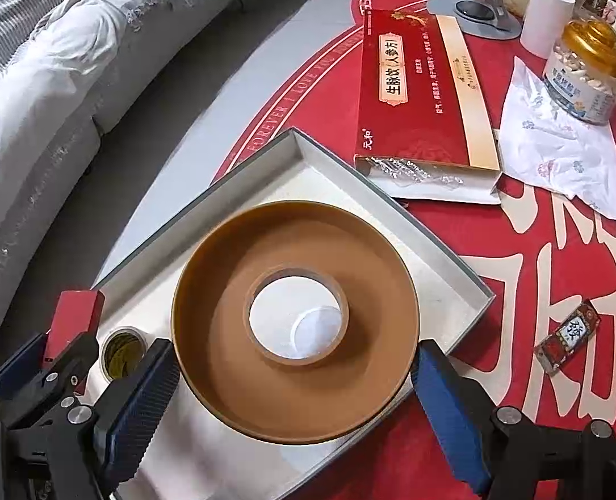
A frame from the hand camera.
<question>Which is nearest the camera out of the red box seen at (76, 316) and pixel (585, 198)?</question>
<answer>The red box seen at (76, 316).</answer>
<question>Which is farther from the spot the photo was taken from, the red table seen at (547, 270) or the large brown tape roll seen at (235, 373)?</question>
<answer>The red table.</answer>
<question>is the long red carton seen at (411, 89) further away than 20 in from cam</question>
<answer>No.</answer>
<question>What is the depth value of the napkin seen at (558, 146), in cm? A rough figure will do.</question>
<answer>~27 cm.</answer>
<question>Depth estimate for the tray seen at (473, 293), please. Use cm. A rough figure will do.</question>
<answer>~22 cm.</answer>
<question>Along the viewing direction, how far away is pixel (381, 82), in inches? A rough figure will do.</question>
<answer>~12 in.</answer>
